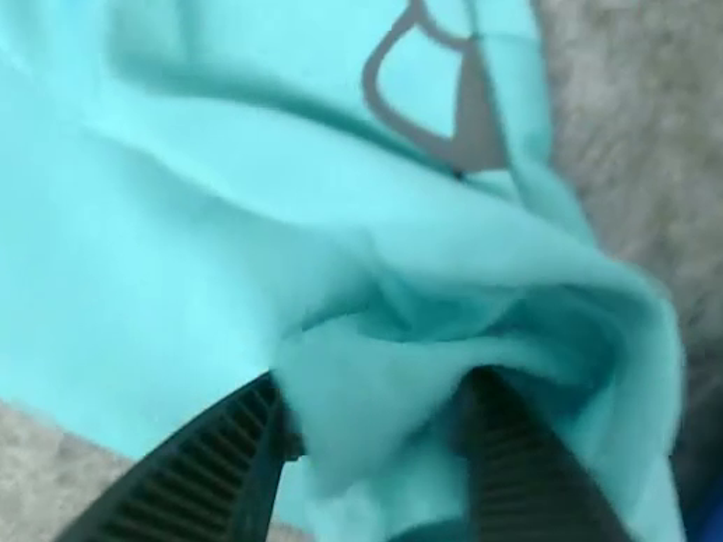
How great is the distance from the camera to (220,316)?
0.133 m

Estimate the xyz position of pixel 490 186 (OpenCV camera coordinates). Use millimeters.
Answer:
(28, -18, 135)

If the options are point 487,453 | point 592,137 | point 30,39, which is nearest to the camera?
point 487,453

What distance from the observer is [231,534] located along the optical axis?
87 mm

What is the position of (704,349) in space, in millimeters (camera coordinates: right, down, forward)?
(84, 20, 156)

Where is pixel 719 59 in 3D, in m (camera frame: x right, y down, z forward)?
(0.080, -0.047, 0.142)

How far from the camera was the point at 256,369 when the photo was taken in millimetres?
134

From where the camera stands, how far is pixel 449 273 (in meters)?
0.130

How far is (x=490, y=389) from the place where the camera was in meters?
0.119

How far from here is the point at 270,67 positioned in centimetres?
12.7

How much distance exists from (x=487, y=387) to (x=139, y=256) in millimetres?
75

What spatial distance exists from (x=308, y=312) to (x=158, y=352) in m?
0.033

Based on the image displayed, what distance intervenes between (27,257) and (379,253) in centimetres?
7.2

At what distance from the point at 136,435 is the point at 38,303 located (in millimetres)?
35

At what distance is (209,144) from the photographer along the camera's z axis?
4.95 inches

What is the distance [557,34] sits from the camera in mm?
137

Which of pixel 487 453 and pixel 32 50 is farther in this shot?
pixel 32 50

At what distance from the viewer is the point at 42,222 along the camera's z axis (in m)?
0.128

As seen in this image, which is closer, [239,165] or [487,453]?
[487,453]

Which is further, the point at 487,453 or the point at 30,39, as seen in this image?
the point at 30,39

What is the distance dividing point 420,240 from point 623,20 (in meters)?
0.066

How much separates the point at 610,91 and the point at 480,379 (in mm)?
71

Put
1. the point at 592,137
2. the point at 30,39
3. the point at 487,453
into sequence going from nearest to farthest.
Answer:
the point at 487,453 → the point at 30,39 → the point at 592,137
